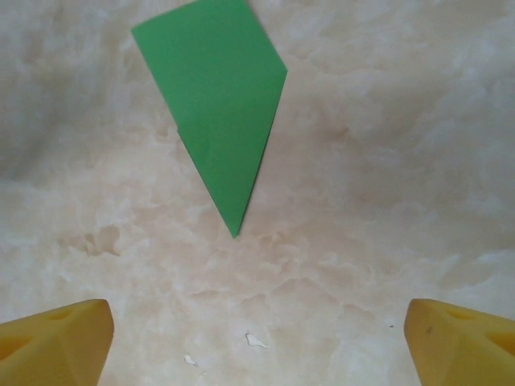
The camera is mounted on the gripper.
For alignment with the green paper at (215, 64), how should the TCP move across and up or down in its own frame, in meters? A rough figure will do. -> 0.03 m left, 0.06 m up.
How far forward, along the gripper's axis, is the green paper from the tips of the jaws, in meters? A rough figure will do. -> 0.21 m.
